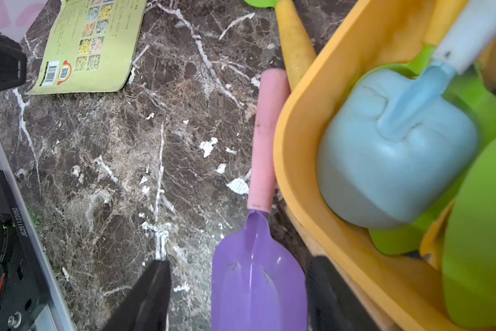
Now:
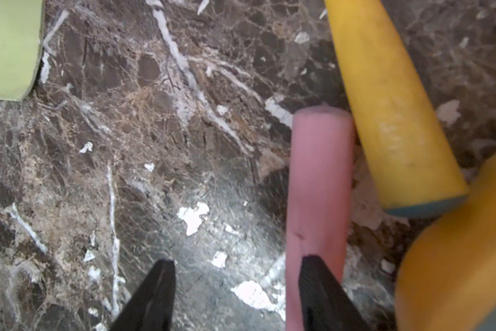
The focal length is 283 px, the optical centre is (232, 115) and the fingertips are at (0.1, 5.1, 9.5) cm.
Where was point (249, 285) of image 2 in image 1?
[237, 180]
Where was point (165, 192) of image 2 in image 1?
[193, 134]
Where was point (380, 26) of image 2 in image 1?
[296, 28]
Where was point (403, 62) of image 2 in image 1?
[304, 40]
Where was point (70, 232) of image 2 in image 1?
[133, 167]
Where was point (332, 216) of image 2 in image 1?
[273, 112]
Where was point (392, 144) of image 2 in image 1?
[295, 71]
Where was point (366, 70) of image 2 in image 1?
[287, 45]
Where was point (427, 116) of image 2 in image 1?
[311, 58]
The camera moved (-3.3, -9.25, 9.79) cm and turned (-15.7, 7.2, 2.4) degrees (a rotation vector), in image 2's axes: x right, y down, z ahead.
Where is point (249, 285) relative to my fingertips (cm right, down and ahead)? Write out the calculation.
Same point in image 1: (237, 180)
Lens distortion: small
With the camera's turn undone = (237, 180) rotated by (15.7, -7.2, -2.4) degrees = (202, 102)
Parallax in y = 102 - 285 = -183 px
Pixels from centre = 102 - 115 = -13 px
Depth = (focal length * move down - pixels from centre * move ahead) / parallax = (283 * (-9.25) - (-13) * 9.79) / (-183) = (-2617.75 - (-127.27)) / (-183) = -2490.48 / (-183) = 13.6 cm
Right of the camera: about 0.8 cm
Down from the camera: about 7.6 cm
Offset = (right, down, depth) - fingertips = (0.8, 7.6, 13.6) - (0.1, 5.1, 9.5) = (0.7, 2.5, 4.1) cm
Between the fingers? no
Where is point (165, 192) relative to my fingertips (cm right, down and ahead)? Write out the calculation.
Same point in image 1: (193, 134)
Lens distortion: small
With the camera's turn undone = (193, 134) rotated by (15.7, -7.2, -2.4) degrees = (154, 57)
Parallax in y = 57 - 192 = -135 px
Pixels from centre = 57 - 115 = -58 px
Depth = (focal length * move down - pixels from centre * move ahead) / parallax = (283 * (-9.25) - (-58) * 9.79) / (-135) = (-2617.75 - (-567.82)) / (-135) = -2049.93 / (-135) = 15.2 cm
Right of the camera: about -3.6 cm
Down from the camera: about 3.9 cm
Offset = (right, down, depth) - fingertips = (-3.6, 3.9, 15.2) - (0.1, 5.1, 9.5) = (-3.7, -1.2, 5.7) cm
Between the fingers? no
